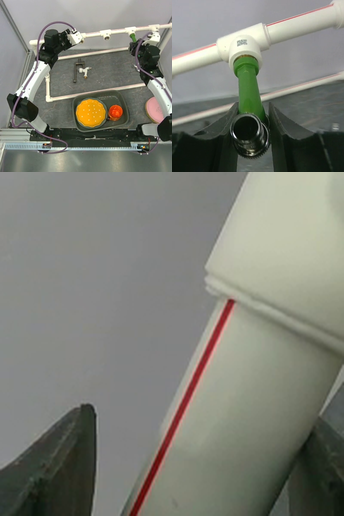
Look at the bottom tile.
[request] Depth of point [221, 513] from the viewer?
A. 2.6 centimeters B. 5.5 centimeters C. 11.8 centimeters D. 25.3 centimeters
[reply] C
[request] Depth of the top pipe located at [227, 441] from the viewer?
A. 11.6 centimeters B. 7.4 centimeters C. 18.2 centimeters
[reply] A
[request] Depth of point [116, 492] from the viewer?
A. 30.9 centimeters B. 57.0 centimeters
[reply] B
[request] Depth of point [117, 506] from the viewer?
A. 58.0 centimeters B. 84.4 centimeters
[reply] A
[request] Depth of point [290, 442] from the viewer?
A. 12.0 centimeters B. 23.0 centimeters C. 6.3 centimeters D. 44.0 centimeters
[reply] A
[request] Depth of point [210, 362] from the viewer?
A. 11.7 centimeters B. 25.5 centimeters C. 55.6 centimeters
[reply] A
